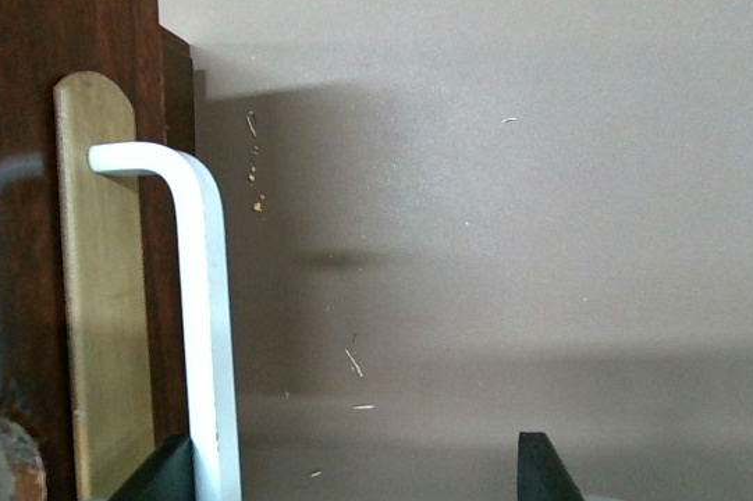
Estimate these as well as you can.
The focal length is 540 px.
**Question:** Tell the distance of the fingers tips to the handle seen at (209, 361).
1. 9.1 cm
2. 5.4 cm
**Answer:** 2. 5.4 cm

